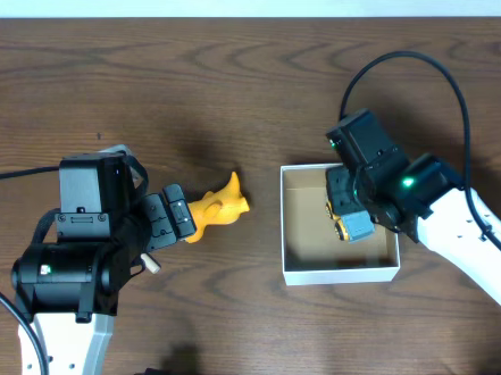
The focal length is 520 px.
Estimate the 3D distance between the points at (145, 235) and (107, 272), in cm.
14.8
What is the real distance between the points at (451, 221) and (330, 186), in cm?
22.9
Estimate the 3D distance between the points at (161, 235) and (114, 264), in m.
0.162
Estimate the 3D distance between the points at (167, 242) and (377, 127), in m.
0.279
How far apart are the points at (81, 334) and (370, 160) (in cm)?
33.5
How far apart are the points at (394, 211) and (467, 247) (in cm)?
8.3
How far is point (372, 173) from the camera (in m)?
0.576
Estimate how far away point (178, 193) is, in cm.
63.1
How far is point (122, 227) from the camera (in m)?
0.535
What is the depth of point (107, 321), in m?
0.452
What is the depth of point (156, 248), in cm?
61.6
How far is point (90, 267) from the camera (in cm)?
43.3
